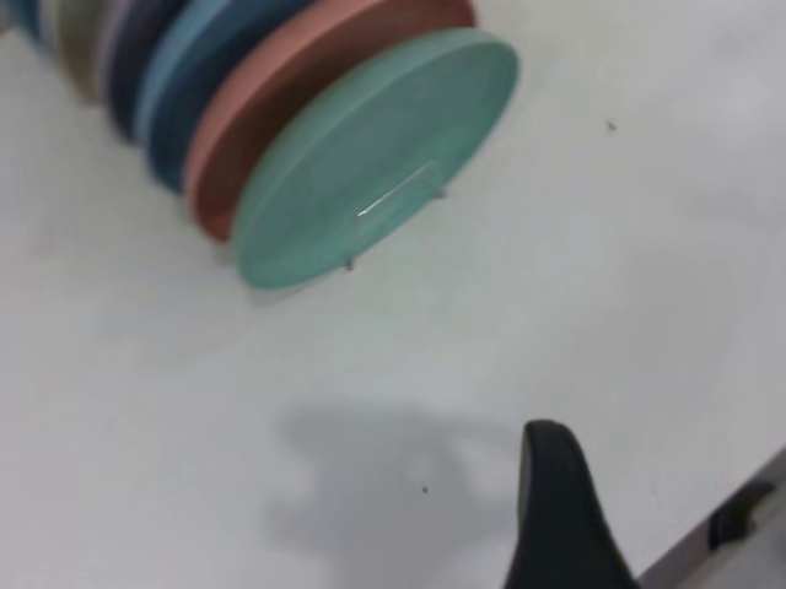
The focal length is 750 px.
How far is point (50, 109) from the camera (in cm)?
54.1
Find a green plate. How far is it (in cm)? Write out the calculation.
Position in the image: (370, 152)
Endpoints: (239, 269), (497, 38)
Size in the image = √((497 − 239)² + (269 − 38)²) = 346 px
Actual size ≈ 18.2 cm
Depth = focal length × actual size ÷ size in the image = 750 × 18.2 ÷ 346 = 39.5 cm
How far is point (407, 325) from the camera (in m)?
0.525
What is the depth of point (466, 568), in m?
0.505
